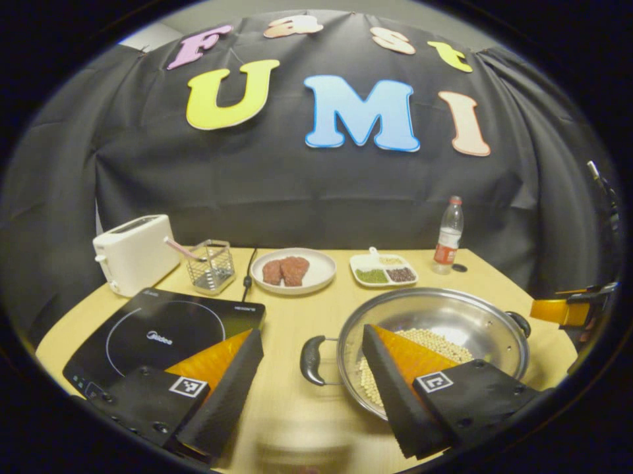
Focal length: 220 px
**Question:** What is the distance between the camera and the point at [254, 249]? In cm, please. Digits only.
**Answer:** 69.8

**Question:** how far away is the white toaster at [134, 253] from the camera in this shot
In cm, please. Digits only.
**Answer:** 36.6

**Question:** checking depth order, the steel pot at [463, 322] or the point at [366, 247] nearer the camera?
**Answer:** steel pot at [463, 322]

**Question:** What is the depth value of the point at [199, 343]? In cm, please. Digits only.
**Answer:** 22.5

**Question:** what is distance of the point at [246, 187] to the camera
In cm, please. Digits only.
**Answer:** 63.7

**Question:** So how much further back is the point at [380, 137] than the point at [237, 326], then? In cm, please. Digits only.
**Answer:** 29.8

